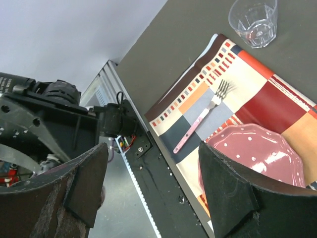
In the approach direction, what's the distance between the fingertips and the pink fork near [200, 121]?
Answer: Roughly 22.1 cm
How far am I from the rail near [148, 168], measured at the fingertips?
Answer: Roughly 41.4 cm
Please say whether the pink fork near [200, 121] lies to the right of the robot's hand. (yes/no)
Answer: Yes
